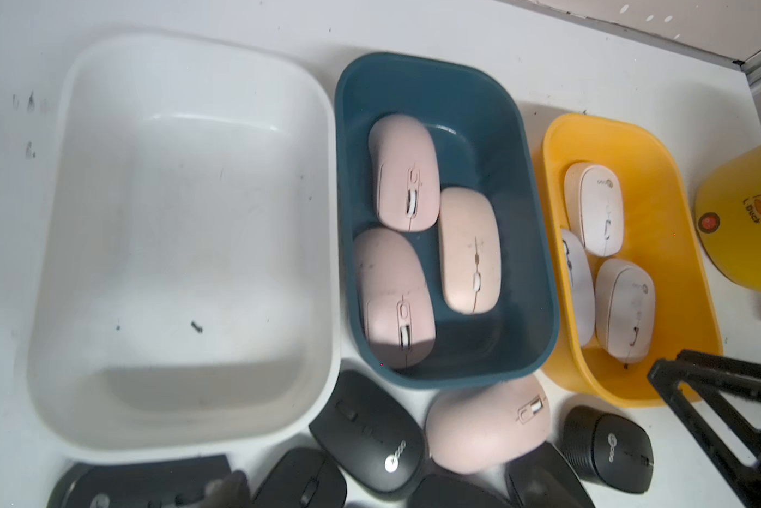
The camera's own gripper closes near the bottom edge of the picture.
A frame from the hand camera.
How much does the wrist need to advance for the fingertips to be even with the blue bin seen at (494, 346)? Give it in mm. 202 mm
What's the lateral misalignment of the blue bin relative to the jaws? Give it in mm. right: 97 mm
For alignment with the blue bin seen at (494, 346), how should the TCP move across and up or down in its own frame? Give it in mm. right: 97 mm, down: 108 mm
